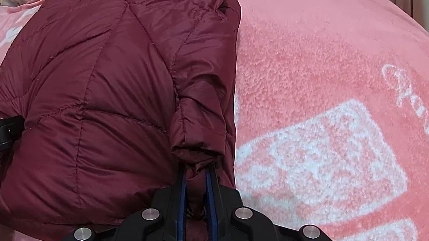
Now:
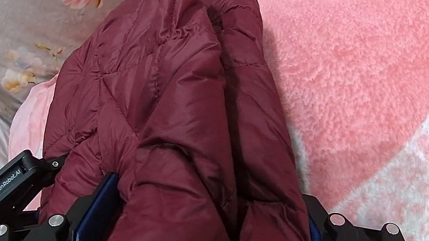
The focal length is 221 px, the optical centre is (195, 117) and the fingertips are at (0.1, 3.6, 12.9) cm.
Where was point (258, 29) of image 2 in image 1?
[237, 27]
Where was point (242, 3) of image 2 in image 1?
[233, 7]
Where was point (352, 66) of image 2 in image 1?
[285, 66]
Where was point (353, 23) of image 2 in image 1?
[298, 46]
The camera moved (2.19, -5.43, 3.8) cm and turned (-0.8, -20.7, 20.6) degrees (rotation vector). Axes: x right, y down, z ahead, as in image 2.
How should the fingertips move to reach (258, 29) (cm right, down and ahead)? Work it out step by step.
In image 1: (237, 27)
Lens distortion: too large to triangulate
Estimated depth ≈ 12.5 cm
Right of the camera ≈ 3.8 cm
Down from the camera ≈ -5.4 cm
Offset = (right, down, depth) - fingertips = (3.8, -5.4, 12.5) - (0.1, 3.6, 12.9) = (3.7, -9.0, -0.4) cm
If I closed now, would that point be between the fingertips? no
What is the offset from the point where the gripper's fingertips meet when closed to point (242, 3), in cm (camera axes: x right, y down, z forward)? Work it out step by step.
In image 1: (233, 7)
Lens distortion: too large to triangulate
Estimated depth ≈ 13.6 cm
Right of the camera ≈ 3.2 cm
Down from the camera ≈ -7.9 cm
Offset = (right, down, depth) - fingertips = (3.2, -7.9, 13.6) - (0.1, 3.6, 12.9) = (3.1, -11.5, 0.7) cm
If I closed now, would that point be between the fingertips? no
